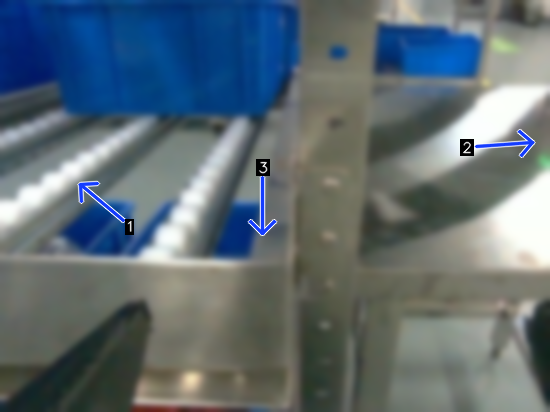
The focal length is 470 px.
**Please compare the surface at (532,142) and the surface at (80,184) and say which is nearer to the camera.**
surface at (80,184)

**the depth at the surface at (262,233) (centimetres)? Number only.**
27.2

